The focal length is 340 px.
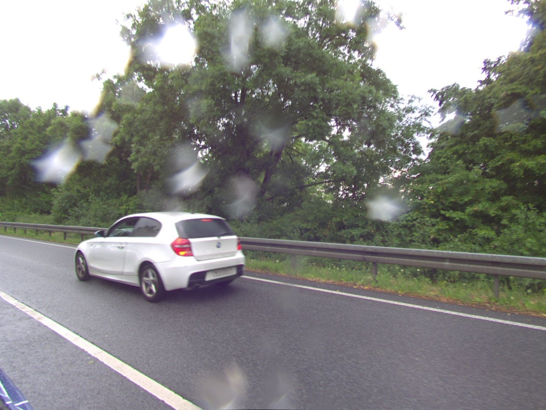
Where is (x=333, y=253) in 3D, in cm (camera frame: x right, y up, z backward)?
(127, -99, -723)

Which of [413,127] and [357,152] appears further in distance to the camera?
[413,127]

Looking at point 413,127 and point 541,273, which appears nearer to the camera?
point 541,273

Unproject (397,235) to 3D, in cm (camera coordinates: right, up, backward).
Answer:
(329, -79, -914)

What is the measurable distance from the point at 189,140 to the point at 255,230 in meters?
10.6

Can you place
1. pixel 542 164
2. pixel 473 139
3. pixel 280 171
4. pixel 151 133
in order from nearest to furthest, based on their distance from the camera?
pixel 542 164
pixel 473 139
pixel 280 171
pixel 151 133

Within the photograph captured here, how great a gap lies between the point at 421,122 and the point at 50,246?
15.3m

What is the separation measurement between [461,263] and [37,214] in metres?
30.8

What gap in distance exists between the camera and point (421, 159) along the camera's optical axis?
34.3ft

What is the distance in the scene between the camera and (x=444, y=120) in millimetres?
11073

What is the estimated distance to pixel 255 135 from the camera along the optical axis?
522 inches

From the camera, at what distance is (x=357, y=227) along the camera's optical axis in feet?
32.3

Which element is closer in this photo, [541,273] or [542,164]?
[541,273]

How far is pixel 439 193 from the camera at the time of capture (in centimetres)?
940

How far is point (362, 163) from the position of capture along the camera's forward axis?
11.7 meters

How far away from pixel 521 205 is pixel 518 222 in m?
0.37

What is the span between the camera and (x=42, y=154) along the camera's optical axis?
2845 cm

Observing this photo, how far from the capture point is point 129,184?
21293 mm

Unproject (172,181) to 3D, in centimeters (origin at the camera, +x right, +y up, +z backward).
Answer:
(-529, 117, -1774)

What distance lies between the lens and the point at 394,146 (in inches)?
497

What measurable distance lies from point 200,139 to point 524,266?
1187cm

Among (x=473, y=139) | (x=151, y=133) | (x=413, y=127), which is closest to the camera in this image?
(x=473, y=139)

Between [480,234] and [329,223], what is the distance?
3645 millimetres
